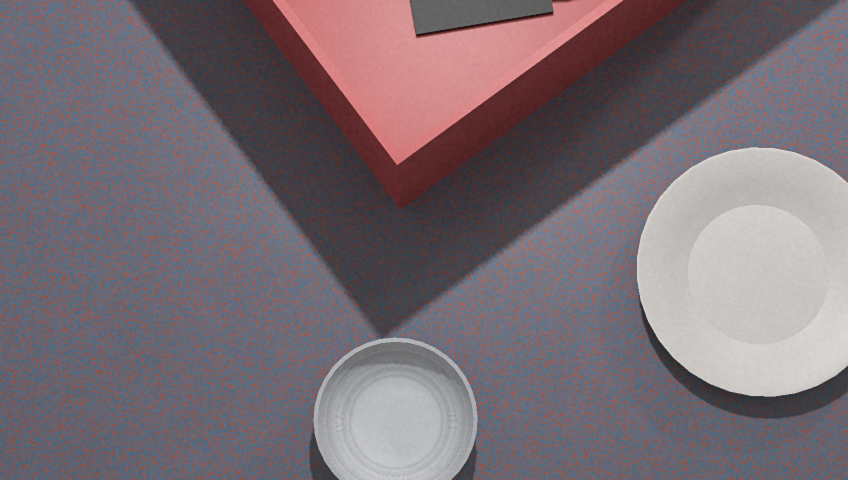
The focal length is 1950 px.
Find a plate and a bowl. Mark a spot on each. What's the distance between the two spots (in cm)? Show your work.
Plate: at (750, 271), depth ≈ 142.9 cm
Bowl: at (395, 413), depth ≈ 141.3 cm
Offset across the image ≈ 28.0 cm
Depth offset = 142.9 - 141.3 = 1.6 cm
Straight-line distance = sqrt(offset across the image^2 + depth offset^2) = sqrt(28.0^2 + 1.6^2) = 28.0 cm
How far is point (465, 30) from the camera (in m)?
1.459
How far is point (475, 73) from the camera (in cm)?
145.3
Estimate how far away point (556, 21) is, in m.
1.459
